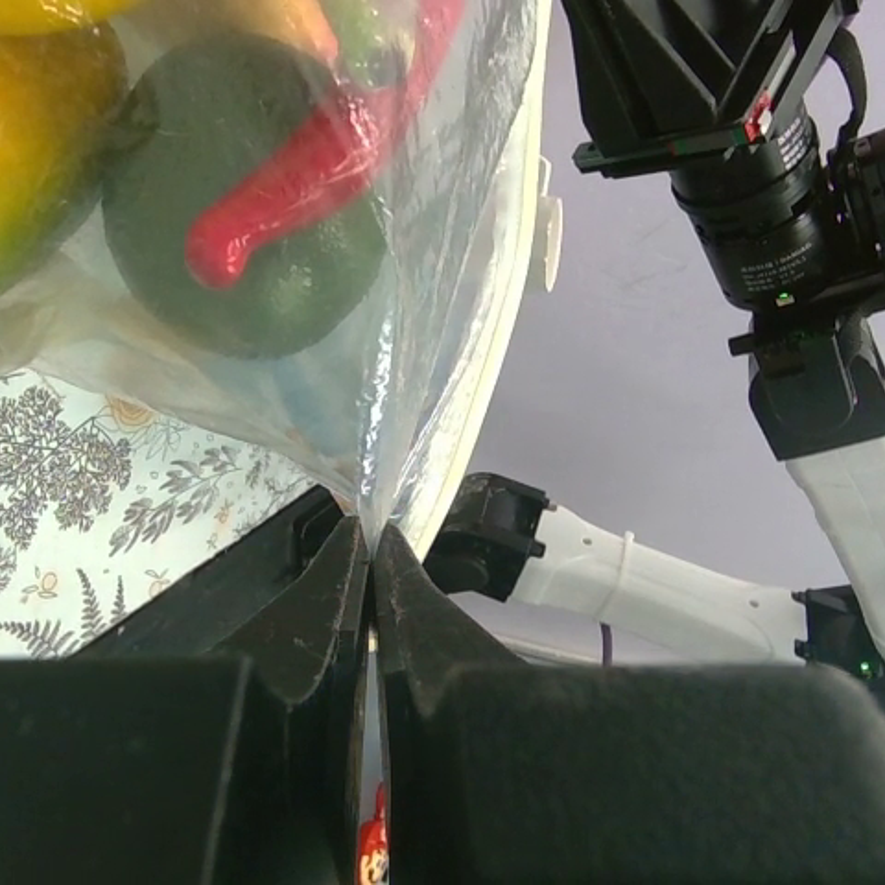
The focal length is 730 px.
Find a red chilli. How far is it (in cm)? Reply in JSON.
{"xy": [340, 148], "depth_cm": 13.0}
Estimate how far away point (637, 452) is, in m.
0.78
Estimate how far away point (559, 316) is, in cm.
77.1
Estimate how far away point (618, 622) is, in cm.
51.0
